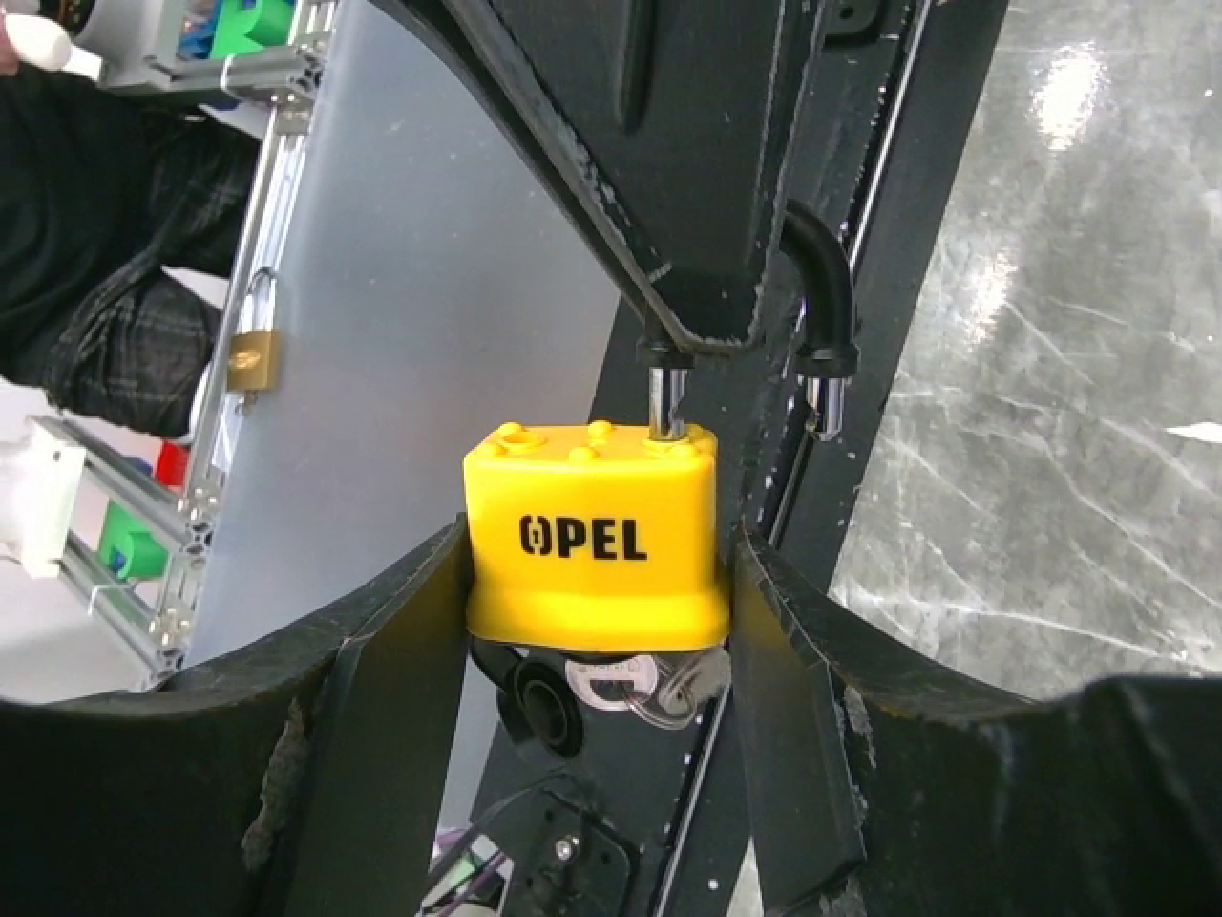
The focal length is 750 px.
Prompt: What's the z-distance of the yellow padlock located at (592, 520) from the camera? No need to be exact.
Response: Approximately 5 in.

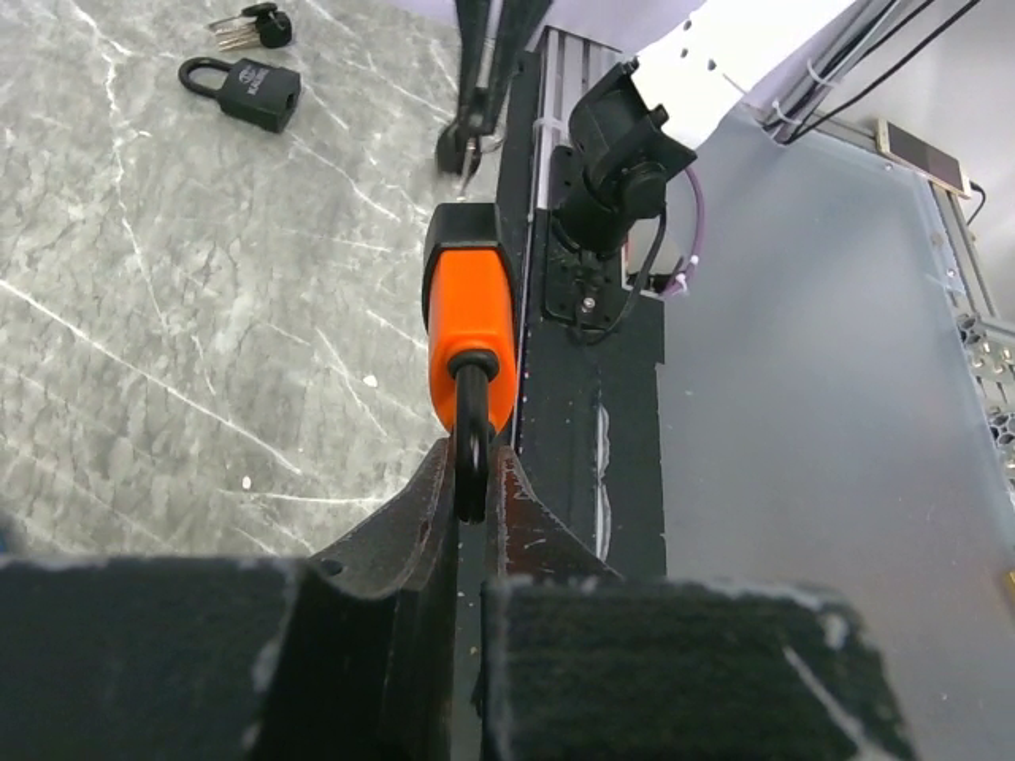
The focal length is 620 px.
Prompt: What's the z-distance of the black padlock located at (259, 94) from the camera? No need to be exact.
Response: Approximately 19 in.

